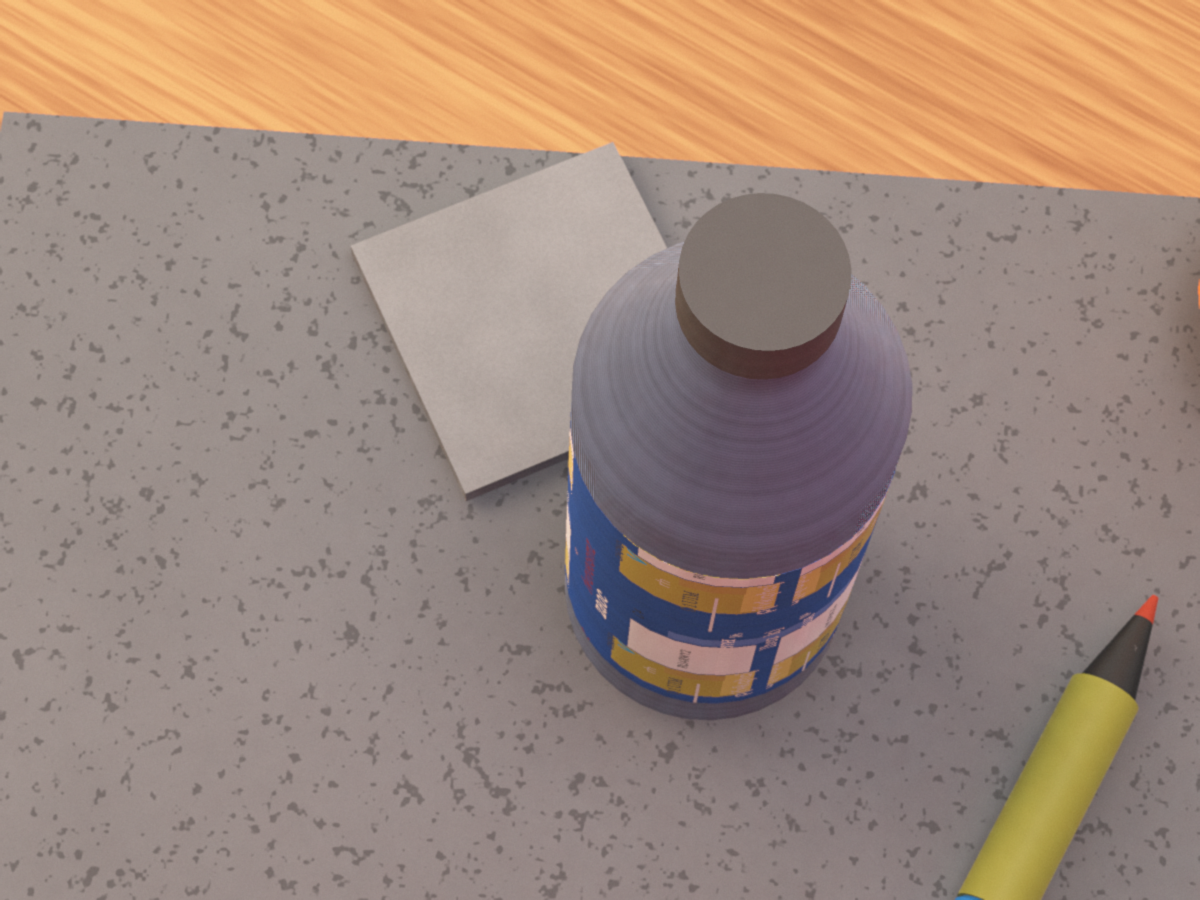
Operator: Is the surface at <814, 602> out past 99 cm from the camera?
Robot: no
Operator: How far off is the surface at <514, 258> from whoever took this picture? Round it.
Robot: about 64 cm
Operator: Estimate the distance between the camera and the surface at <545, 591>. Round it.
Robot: about 62 cm
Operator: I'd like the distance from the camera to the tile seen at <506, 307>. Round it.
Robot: about 64 cm
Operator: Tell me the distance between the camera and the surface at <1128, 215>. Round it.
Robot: about 66 cm
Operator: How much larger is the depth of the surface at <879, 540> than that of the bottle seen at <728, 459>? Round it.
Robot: about 15 cm
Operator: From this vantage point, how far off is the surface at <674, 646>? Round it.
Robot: about 56 cm
